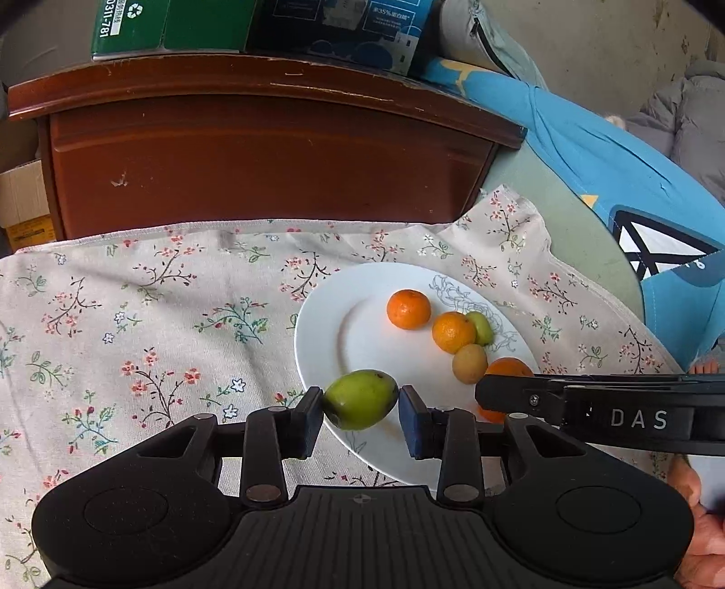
distance camera to the white plate seen at (363, 326):
253mm
the green fruit seen at (361, 399) camera range:
136mm
the floral cloth seen at (136, 326) z-depth:
196mm
viewer distance to the dark wooden cabinet seen at (254, 159):
244mm
spatial distance the green fruit seen at (361, 399) to the dark wooden cabinet seen at (254, 159):
212mm
measured depth of the surface at (554, 198):
304mm
